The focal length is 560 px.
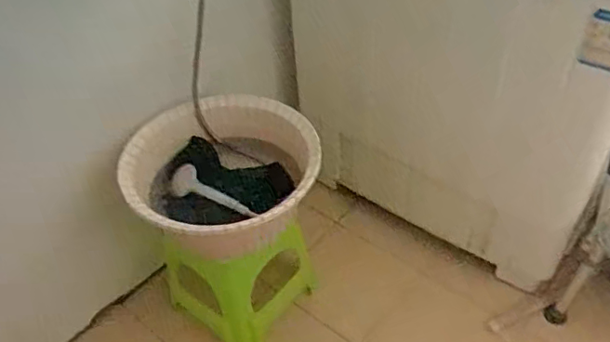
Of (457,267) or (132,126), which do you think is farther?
(457,267)

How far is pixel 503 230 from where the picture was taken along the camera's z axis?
147.7 cm

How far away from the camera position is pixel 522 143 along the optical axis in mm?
1313

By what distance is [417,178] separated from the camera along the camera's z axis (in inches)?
60.72

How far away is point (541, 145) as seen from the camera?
1.288 metres

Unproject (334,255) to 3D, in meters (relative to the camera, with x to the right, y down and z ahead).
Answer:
(0.084, 0.241, 1.603)

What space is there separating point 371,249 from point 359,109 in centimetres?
40.6

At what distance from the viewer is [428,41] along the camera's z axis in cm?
121.2

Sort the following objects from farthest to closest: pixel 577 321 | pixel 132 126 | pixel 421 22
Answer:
1. pixel 577 321
2. pixel 132 126
3. pixel 421 22

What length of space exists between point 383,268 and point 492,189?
0.380 meters

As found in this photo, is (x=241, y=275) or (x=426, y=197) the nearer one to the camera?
(x=241, y=275)

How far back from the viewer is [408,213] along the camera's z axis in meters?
1.597

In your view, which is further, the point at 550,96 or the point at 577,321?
the point at 577,321

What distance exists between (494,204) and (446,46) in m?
0.479

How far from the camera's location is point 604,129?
1.196m

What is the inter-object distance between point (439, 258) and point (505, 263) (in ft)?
0.577

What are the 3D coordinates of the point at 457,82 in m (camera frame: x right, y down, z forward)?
(0.345, -0.202, 1.271)

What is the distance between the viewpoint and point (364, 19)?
50.06 inches

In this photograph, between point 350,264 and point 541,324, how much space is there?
52.7 centimetres

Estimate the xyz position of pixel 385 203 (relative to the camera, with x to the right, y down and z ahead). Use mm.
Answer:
(233, 93, 1618)

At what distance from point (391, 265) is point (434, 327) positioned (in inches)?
8.04

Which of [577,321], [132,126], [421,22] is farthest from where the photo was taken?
[577,321]

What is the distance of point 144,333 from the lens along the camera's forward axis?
58.80 inches
